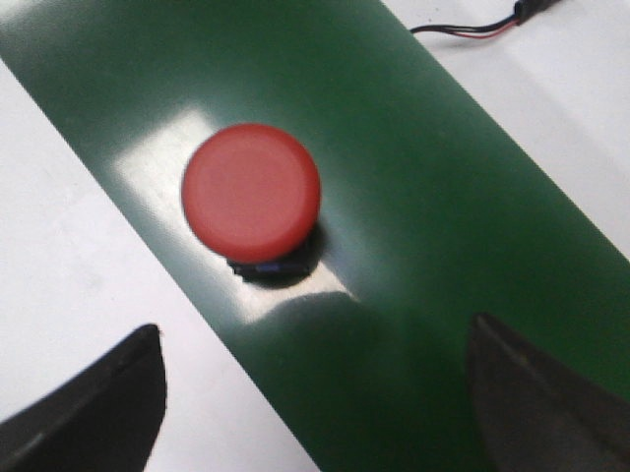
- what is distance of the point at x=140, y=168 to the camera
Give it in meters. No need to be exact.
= 0.21
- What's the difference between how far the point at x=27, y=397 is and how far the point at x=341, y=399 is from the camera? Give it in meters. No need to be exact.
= 0.07
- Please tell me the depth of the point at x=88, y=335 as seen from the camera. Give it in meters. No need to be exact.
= 0.27
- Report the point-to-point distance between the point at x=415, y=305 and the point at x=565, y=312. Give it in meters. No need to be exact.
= 0.06
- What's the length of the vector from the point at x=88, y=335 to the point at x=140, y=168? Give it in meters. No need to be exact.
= 0.11
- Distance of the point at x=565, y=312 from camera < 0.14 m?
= No
